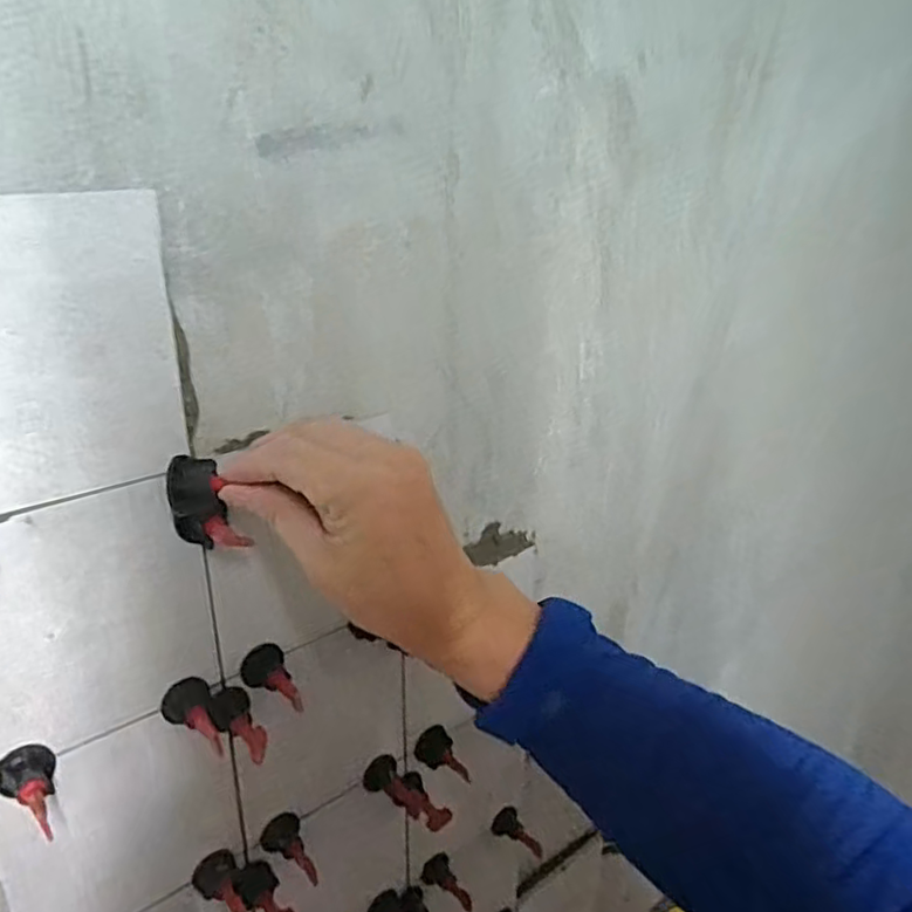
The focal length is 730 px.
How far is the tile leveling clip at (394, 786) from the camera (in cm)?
58.4
